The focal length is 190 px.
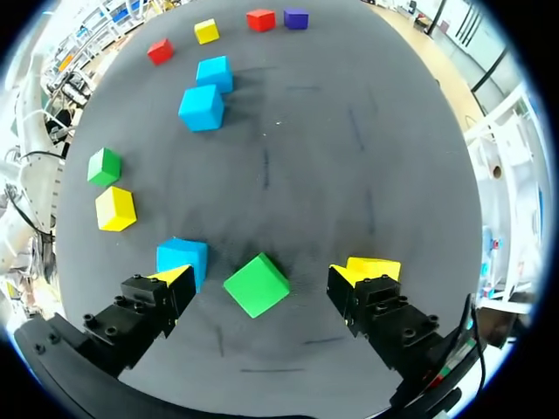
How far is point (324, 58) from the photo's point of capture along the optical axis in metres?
0.165

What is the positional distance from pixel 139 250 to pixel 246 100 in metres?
0.178

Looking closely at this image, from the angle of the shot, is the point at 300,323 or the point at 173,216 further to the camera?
the point at 173,216

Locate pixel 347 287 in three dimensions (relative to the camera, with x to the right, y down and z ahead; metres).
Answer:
(0.038, 0.041, 0.075)

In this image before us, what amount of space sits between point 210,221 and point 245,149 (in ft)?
0.214

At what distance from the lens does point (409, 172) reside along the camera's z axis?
0.136 meters

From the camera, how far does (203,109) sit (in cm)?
12.6

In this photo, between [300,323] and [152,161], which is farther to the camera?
[152,161]

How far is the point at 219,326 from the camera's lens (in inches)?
4.93

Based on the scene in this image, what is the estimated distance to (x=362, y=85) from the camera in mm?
156

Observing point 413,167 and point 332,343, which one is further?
point 413,167

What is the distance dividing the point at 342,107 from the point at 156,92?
0.729ft

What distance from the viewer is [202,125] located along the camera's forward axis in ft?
0.476

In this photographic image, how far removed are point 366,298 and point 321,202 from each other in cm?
8.8

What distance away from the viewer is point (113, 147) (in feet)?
0.542

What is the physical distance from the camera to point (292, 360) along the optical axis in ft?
0.378

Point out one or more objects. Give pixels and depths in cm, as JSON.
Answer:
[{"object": "green cube", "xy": [257, 285], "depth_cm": 10.2}, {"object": "blue cube", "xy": [182, 259], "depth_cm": 10.9}]

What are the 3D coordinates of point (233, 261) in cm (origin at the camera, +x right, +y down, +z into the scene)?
(-2.5, 4.5, 13.4)
